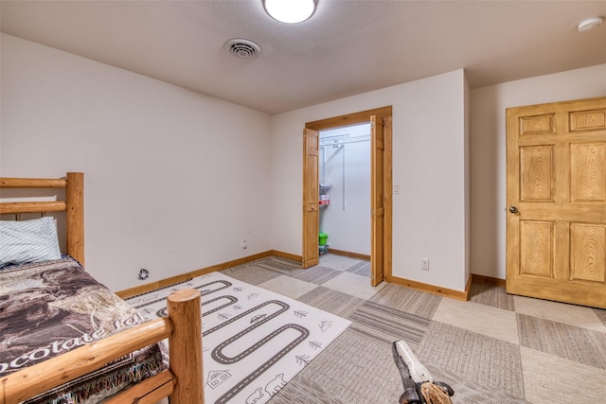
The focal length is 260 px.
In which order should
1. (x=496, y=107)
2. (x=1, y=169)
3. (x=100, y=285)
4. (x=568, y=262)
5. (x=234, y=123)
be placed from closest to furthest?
(x=100, y=285) < (x=1, y=169) < (x=568, y=262) < (x=496, y=107) < (x=234, y=123)

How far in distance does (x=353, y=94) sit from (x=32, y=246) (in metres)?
3.58

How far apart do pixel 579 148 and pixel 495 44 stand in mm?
1412

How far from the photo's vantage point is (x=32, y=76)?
7.28ft

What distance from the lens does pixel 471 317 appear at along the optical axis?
2393 mm

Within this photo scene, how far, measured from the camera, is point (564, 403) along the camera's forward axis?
1.43 metres

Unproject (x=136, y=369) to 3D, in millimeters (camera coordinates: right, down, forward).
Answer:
(-552, 557, 859)

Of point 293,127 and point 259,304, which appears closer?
point 259,304

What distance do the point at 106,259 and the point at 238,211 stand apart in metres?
1.72

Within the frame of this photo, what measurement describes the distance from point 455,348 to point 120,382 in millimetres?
2114

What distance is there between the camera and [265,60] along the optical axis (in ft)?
8.22

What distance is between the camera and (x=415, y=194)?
3.05 m

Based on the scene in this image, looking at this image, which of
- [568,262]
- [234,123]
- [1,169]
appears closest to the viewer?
[1,169]

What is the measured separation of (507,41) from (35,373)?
10.9 ft

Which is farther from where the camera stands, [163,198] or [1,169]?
[163,198]

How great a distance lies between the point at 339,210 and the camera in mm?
4805

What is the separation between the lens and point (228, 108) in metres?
3.78

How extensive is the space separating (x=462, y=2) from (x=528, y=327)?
8.52 ft

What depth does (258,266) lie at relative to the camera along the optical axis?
3912 mm

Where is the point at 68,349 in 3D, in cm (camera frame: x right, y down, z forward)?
(-79, 50, 87)

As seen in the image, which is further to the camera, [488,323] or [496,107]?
[496,107]

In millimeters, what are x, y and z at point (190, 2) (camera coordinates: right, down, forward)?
(-749, -1333, 1726)

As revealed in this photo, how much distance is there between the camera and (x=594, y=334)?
208 cm
